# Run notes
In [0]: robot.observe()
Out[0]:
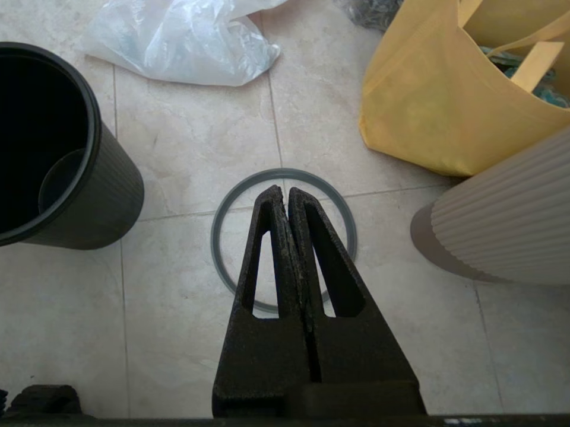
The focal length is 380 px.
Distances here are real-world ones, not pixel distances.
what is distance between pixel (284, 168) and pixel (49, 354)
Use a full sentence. Going straight from pixel (284, 168) to pixel (49, 354) covers 523 mm.
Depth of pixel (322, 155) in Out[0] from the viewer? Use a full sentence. The camera sees pixel (322, 155) in Out[0] at a depth of 717 mm.
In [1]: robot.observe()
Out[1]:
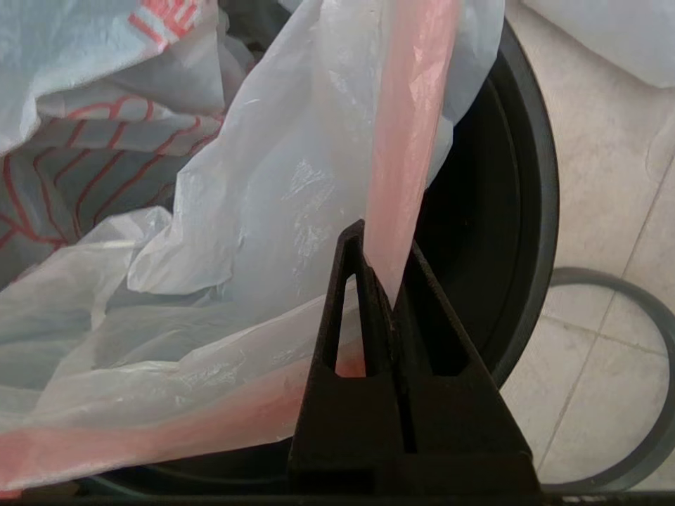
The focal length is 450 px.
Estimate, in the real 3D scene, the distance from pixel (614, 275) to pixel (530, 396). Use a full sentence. Measured in 3D, the distance from pixel (614, 275) to pixel (530, 396) is 149 mm.
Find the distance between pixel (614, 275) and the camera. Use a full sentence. The depth of pixel (614, 275) is 439 mm.
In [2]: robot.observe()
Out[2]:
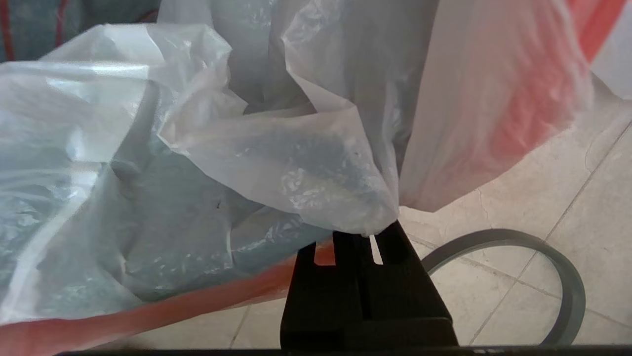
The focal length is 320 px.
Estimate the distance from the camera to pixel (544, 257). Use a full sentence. Seen from the camera, pixel (544, 257) lies at a depth of 396 mm.
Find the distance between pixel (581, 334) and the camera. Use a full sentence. The distance from the camera to pixel (581, 334) is 446 mm.
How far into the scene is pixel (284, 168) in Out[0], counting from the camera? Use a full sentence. Pixel (284, 168) in Out[0] has a depth from the camera of 708 mm.
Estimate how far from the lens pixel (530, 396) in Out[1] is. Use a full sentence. Seen from the camera, pixel (530, 396) in Out[1] lies at a depth of 465 mm.
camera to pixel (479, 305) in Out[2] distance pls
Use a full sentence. The range from the camera to pixel (479, 305) in Out[2] is 413 mm.
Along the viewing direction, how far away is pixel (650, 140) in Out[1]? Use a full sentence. Seen from the camera, pixel (650, 140) in Out[1] lies at a depth of 413 mm.
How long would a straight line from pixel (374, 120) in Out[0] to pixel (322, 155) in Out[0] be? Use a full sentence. The distance from pixel (374, 120) in Out[0] to pixel (322, 155) in Out[0] is 110 mm.
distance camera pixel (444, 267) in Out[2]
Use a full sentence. From the lens, pixel (444, 267) in Out[2] is about 391 mm away.
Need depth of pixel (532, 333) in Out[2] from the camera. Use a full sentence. The range from the camera to pixel (532, 333) in Out[2] is 435 mm.
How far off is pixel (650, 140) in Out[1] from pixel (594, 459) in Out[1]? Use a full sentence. Going straight from pixel (594, 459) in Out[1] to pixel (650, 140) in Out[1] covers 335 mm.
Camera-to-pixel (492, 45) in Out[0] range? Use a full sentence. Pixel (492, 45) in Out[0] is at a depth of 533 mm.
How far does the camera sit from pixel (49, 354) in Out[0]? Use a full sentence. Pixel (49, 354) in Out[0] lies at roughly 613 mm from the camera.
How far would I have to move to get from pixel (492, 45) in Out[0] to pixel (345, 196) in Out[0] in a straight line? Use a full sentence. The segment joining pixel (492, 45) in Out[0] and pixel (345, 196) in Out[0] has a length of 312 mm.
